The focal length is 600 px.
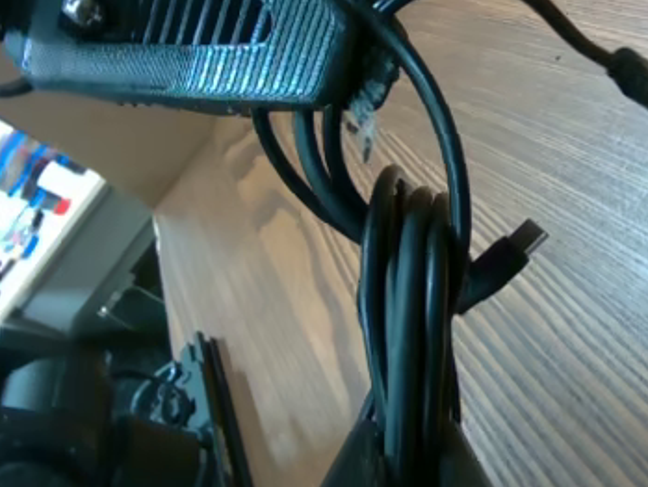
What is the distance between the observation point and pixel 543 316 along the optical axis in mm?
284

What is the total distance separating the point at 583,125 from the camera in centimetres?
32.1

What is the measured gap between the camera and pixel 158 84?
119 millimetres

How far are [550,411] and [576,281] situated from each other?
0.063 meters

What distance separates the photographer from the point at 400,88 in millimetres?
506

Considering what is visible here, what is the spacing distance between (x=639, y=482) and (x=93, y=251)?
2130mm

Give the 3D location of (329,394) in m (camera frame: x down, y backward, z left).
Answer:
(0.095, -0.386, -0.005)

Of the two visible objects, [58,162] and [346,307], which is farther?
[58,162]

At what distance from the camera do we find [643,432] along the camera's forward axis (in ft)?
0.723

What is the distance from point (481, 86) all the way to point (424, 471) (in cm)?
37.5

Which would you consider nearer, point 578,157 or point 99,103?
point 578,157

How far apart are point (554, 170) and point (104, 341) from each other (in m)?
2.268

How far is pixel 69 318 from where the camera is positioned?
2272 millimetres

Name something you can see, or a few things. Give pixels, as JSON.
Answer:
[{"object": "cables", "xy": [414, 294]}]

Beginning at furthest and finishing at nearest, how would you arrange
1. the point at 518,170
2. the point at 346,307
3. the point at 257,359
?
the point at 257,359 > the point at 346,307 > the point at 518,170

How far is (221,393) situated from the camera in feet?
1.548

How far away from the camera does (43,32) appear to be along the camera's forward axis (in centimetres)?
13.1

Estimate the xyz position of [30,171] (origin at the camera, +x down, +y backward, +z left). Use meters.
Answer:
(-0.212, -1.902, 0.851)
